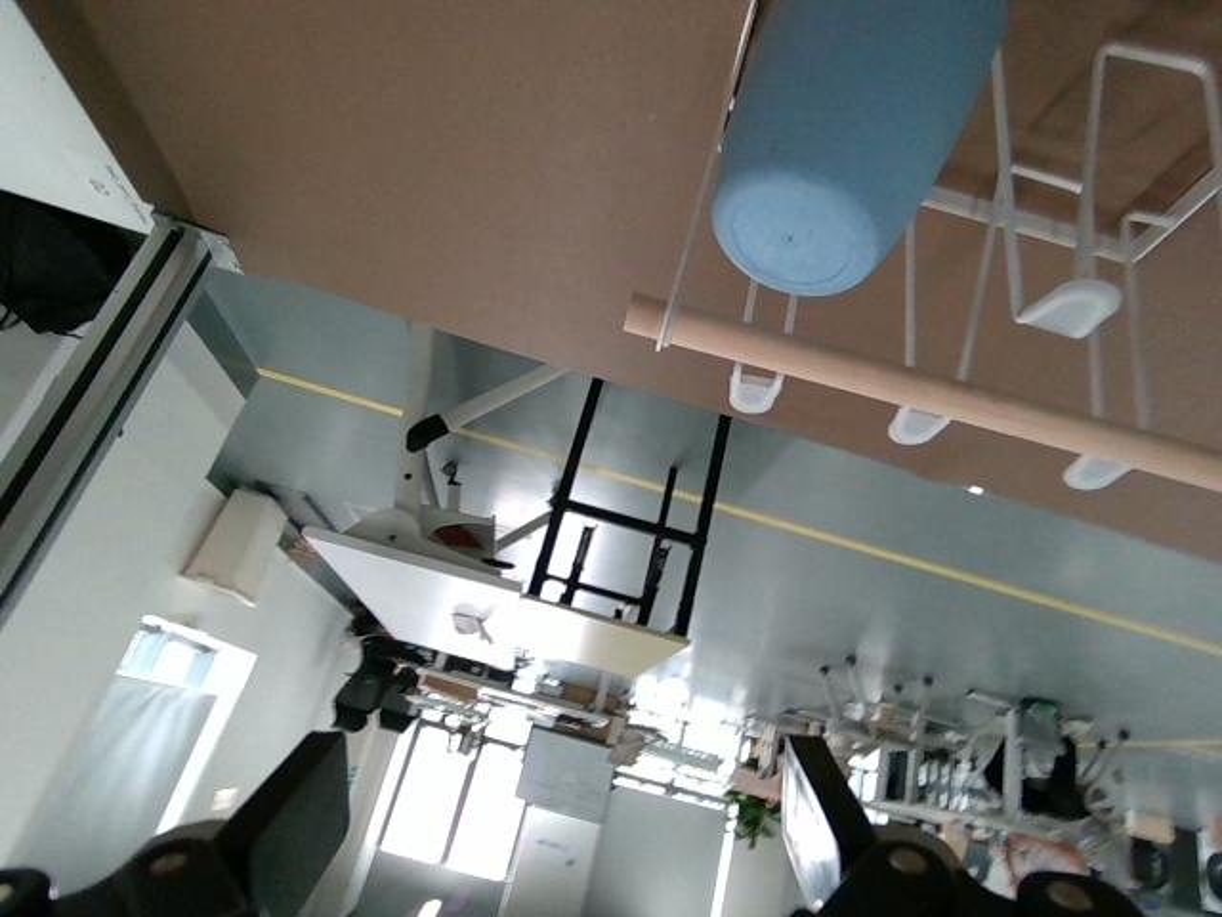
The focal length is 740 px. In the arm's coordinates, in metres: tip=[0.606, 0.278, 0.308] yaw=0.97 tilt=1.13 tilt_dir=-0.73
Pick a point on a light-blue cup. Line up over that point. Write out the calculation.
Light-blue cup: pixel (860, 136)
Where the gripper would land: (711, 191)
Error right in the picture: about 0.037 m
Error up in the picture: about 0.023 m
Picture right, in the arm's axes = (cos(yaw), sin(yaw)) = (cos(0.97), sin(0.97)) = (0.565, 0.825)
Picture up, in the arm's axes = (-sin(yaw), cos(yaw)) = (-0.825, 0.565)
Move = error right * picture right + error up * picture up = 0.037 * (0.565, 0.825) + 0.023 * (-0.825, 0.565) = (0.002, 0.044) m
Goal = tip + move = (0.606, 0.278) + (0.002, 0.044) = (0.608, 0.322) m
Distance to move = sqrt(0.002^2 + 0.044^2) = 0.044 m
Lined up already (within 0.02 m)? 0.044 >= 0.02, so no
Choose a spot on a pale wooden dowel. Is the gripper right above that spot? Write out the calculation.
Pale wooden dowel: pixel (915, 381)
Where the gripper would land: (711, 191)
Error right in the picture: about 0.080 m
Error up in the picture: about -0.049 m
Picture right, in the arm's axes = (cos(yaw), sin(yaw)) = (cos(0.97), sin(0.97)) = (0.565, 0.825)
Picture up, in the arm's axes = (-sin(yaw), cos(yaw)) = (-0.825, 0.565)
Move = error right * picture right + error up * picture up = 0.080 * (0.565, 0.825) + (-0.049) * (-0.825, 0.565) = (0.086, 0.038) m
Goal = tip + move = (0.606, 0.278) + (0.086, 0.038) = (0.692, 0.316) m
Distance to move = sqrt(0.086^2 + 0.038^2) = 0.094 m
Lined up (within 0.02 m)? 0.094 >= 0.02, so no
